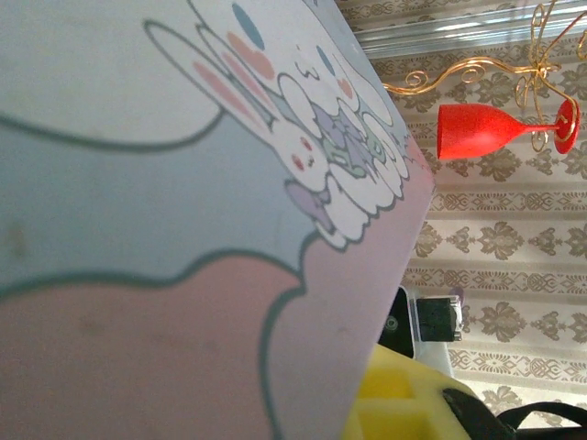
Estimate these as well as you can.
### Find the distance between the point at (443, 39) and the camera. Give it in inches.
Maybe 27.0 inches.

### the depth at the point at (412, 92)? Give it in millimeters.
Its depth is about 581 millimeters.

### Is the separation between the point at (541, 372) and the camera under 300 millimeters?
no

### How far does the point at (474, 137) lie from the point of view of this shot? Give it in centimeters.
Depth: 49.9 centimeters.

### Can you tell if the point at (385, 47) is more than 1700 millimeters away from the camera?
no

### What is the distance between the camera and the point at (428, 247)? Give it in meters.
Approximately 0.661 meters.

